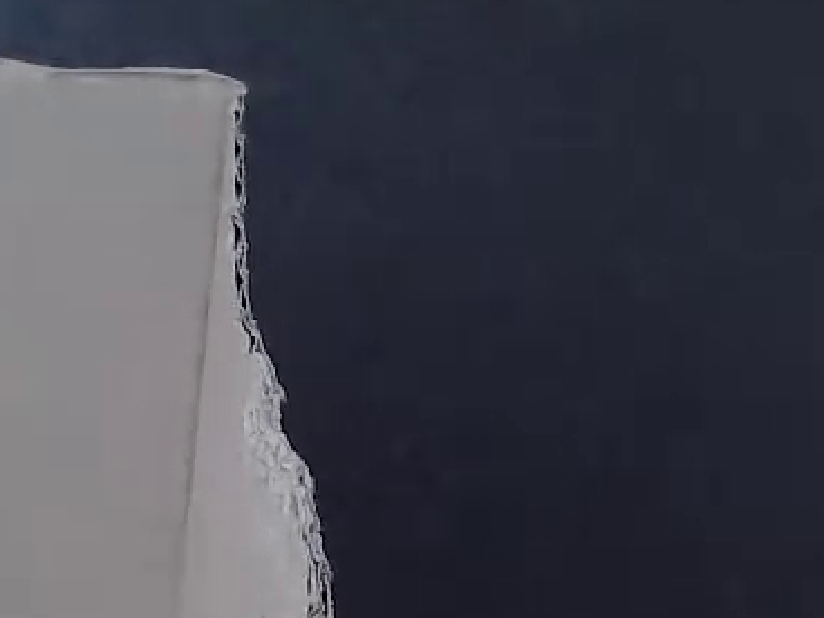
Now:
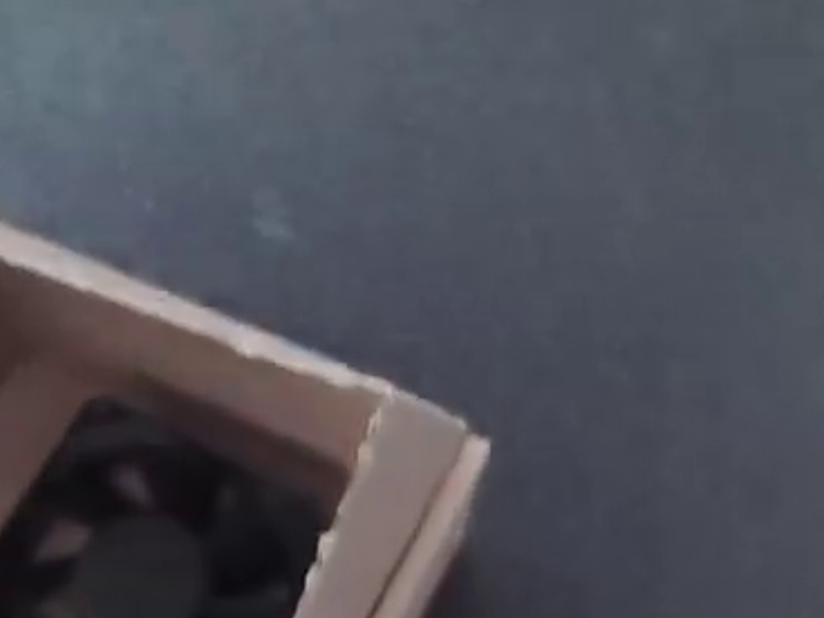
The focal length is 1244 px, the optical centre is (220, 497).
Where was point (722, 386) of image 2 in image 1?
[703, 568]
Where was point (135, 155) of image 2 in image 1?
out of view
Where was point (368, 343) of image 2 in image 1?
hidden
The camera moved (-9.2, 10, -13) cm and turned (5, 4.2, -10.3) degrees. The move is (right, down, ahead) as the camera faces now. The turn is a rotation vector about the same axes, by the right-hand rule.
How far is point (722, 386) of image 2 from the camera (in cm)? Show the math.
Same point in image 1: (703, 568)
Lens distortion: too large to triangulate
Depth by eye ~ 41.3 cm
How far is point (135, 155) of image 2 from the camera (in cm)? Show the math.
Same point in image 1: out of view, so can't triangulate
Depth by eye ~ 47.1 cm
